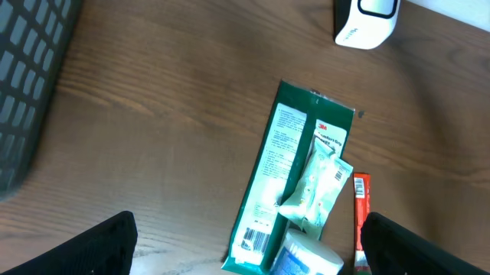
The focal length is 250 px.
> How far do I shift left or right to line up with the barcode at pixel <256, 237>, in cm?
Right: 1.4 centimetres
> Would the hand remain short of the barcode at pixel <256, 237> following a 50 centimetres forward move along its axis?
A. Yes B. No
B.
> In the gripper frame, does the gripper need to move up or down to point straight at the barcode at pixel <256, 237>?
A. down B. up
A.
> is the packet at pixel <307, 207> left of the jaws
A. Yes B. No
B.
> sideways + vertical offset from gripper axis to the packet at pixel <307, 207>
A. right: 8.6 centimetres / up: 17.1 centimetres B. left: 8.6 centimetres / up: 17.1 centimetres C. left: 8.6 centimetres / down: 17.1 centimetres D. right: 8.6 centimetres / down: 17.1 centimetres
D.
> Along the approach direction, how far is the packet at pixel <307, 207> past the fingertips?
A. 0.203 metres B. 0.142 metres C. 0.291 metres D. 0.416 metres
A.
